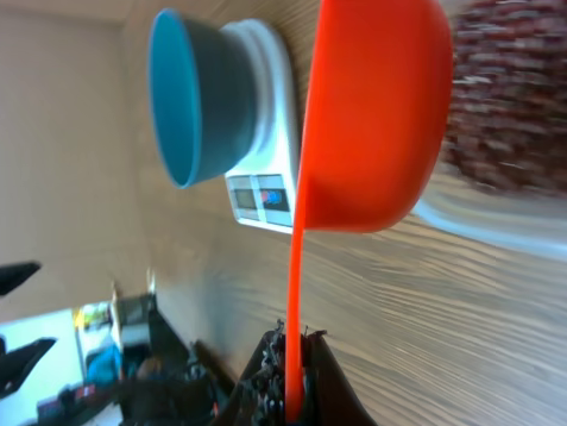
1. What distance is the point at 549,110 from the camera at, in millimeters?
148 mm
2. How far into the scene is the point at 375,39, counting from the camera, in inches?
3.5 in
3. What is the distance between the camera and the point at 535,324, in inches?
8.1 in
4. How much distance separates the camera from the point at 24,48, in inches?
37.5 in
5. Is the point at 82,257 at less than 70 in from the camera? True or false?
true
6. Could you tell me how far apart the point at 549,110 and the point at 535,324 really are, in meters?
0.122 m
